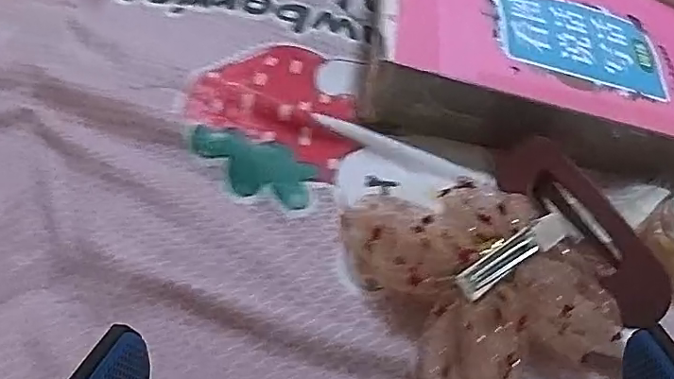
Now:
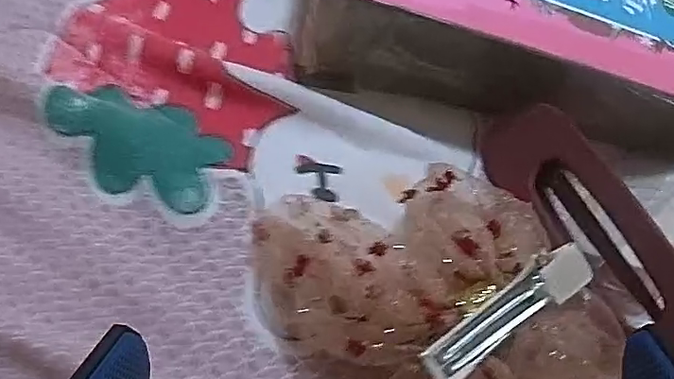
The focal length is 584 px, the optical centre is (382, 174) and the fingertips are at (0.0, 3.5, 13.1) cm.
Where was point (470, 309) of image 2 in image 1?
[486, 251]
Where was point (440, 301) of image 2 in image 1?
[467, 248]
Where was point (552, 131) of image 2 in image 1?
[545, 154]
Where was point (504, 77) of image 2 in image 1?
[510, 121]
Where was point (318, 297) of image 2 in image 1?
[387, 255]
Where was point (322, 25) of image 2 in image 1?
[378, 89]
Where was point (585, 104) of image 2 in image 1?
[571, 139]
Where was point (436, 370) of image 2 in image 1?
[466, 287]
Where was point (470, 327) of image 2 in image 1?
[486, 262]
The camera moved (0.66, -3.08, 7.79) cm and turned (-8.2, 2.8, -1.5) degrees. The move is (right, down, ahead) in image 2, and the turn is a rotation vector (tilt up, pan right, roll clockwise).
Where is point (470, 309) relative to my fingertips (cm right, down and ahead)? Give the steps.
Match in image 1: (486, 251)
Lens distortion: small
Without the rotation = (486, 251) rotated by (8.2, -2.8, 1.5) degrees = (455, 169)
Disparity in y = 169 − 309 = -140 px
Pixels from centre = 169 − 174 = -5 px
Depth = (focal length × move down − pixels from centre × move ahead) / disparity = (584 × (-3.08) − (-5) × 7.79) / (-140) = (-1798.72 − (-38.95)) / (-140) = -1759.77 / (-140) = 12.6 cm
Right of the camera = (x − centre x) × depth / focal length = (470 − 382) × 12.6 / 584 = 1.9 cm
Down from the camera = (y − centre y) × depth / focal length = (309 − 174) × 12.6 / 584 = 2.9 cm
From the fingertips = (right, down, depth) − fingertips = (1.9, 2.9, 12.6) − (0.0, 3.5, 13.1) = (1.9, -0.6, -0.5) cm
Would the fingertips close on that exact spot? yes
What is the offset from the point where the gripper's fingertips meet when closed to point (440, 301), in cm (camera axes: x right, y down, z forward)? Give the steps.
Match in image 1: (467, 248)
Lens distortion: small
Without the rotation = (467, 248) rotated by (8.2, -2.8, 1.5) degrees = (437, 166)
Disparity in y = 166 − 301 = -135 px
Pixels from centre = 166 − 174 = -8 px
Depth = (focal length × move down − pixels from centre × move ahead) / disparity = (584 × (-3.08) − (-8) × 7.79) / (-135) = (-1798.72 − (-62.32)) / (-135) = -1736.4 / (-135) = 12.9 cm
Right of the camera = (x − centre x) × depth / focal length = (440 − 382) × 12.9 / 584 = 1.3 cm
Down from the camera = (y − centre y) × depth / focal length = (301 − 174) × 12.9 / 584 = 2.8 cm
From the fingertips = (right, down, depth) − fingertips = (1.3, 2.8, 12.9) − (0.0, 3.5, 13.1) = (1.3, -0.7, -0.2) cm
Would the fingertips close on that exact spot? yes
